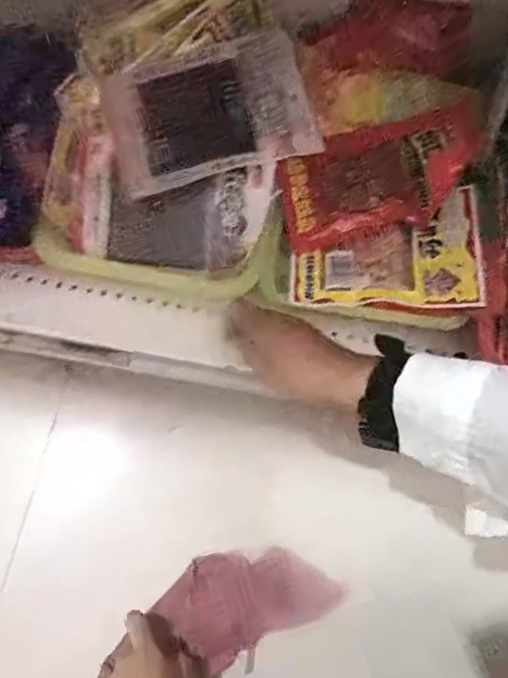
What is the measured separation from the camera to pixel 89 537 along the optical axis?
90.0 centimetres

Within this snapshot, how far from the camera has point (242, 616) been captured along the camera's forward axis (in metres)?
0.492

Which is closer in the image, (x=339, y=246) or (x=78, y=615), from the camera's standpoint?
(x=339, y=246)

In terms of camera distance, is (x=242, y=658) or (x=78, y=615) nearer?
(x=242, y=658)

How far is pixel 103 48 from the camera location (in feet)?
1.455

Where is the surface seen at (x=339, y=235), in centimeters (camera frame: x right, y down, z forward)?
(7.5, -9.0, 43.1)

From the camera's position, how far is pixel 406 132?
1.392 ft

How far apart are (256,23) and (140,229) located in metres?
0.211

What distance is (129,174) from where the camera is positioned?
0.447 meters

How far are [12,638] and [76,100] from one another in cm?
77.2

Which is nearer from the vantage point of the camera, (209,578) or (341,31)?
(341,31)

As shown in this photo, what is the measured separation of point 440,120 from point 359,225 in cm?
10.7

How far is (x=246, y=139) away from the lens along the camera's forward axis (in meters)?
0.441

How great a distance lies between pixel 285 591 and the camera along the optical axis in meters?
0.503

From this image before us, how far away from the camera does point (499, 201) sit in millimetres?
394

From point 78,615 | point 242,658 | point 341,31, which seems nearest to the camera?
point 341,31

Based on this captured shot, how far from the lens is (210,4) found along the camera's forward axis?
44.3cm

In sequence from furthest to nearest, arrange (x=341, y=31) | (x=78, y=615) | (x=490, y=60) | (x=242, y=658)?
(x=78, y=615), (x=242, y=658), (x=341, y=31), (x=490, y=60)

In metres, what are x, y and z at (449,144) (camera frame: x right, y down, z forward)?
(0.163, -0.162, 0.413)

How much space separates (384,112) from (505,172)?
0.373 ft

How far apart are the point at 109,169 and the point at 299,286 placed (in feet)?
0.663

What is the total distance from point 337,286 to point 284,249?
0.187 feet

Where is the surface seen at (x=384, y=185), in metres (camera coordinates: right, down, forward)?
(0.114, -0.134, 0.431)
